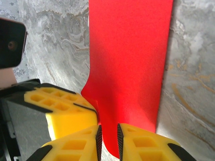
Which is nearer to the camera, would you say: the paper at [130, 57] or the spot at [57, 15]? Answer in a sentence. I'd say the paper at [130, 57].
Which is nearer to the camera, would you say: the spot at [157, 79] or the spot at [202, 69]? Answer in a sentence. I'd say the spot at [202, 69].
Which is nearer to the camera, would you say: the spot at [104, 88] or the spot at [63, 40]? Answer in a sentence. I'd say the spot at [104, 88].
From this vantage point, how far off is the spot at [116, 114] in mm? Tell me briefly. Depth: 132 mm.
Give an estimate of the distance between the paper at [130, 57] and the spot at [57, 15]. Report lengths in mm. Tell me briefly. ~168 mm
